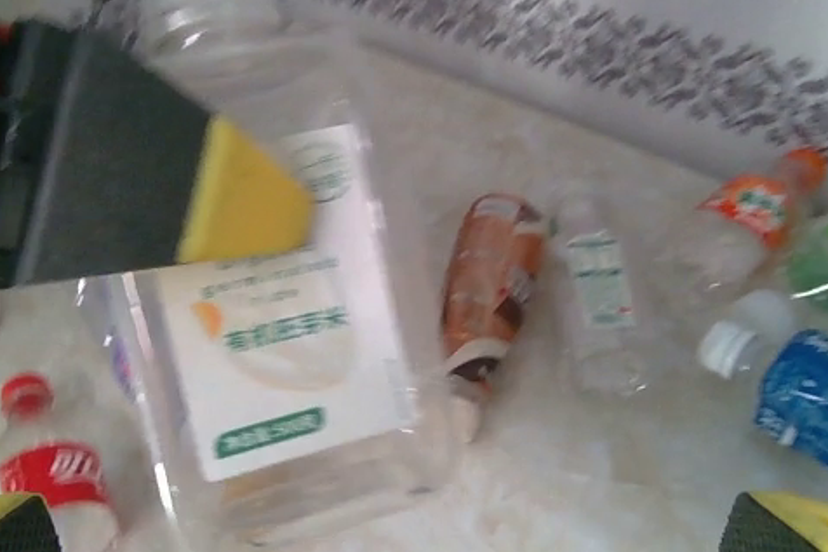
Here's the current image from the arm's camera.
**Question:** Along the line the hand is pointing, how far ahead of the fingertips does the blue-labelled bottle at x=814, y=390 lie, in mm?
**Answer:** 210mm

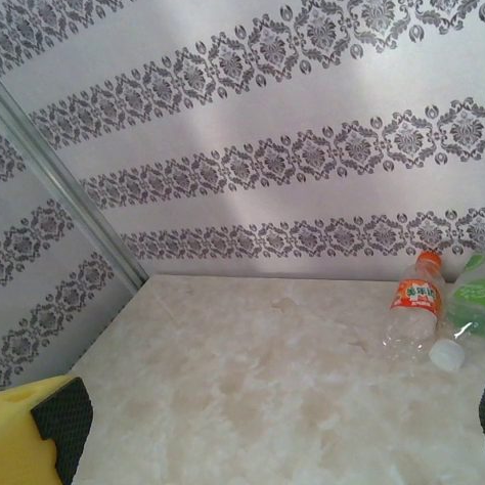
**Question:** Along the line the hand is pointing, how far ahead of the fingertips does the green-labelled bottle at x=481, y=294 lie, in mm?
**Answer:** 291mm

